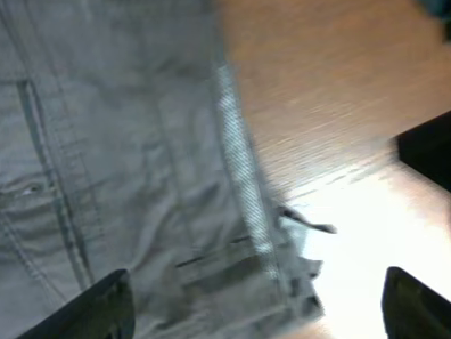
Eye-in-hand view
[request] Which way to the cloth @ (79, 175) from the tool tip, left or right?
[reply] Left.
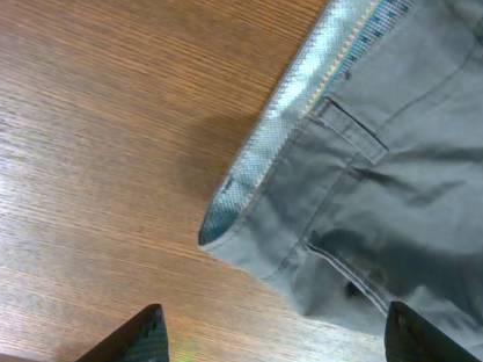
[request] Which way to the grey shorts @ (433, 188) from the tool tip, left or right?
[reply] Right.
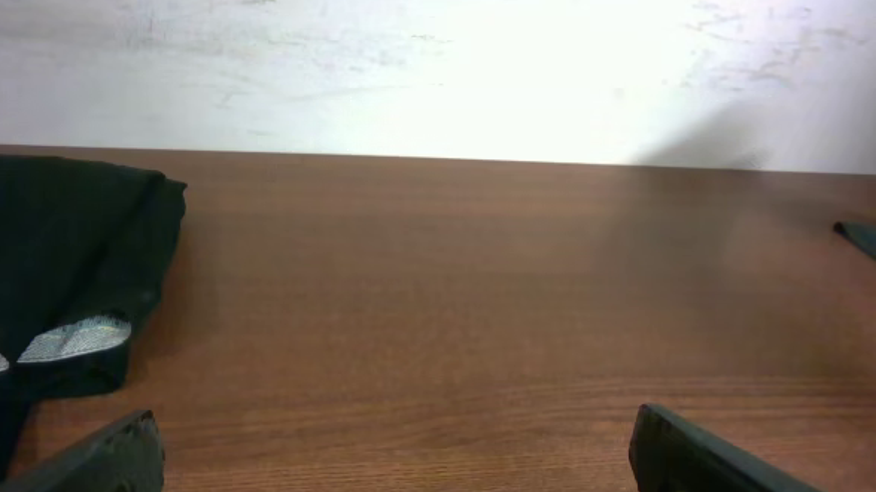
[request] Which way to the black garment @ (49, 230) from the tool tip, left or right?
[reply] Left.
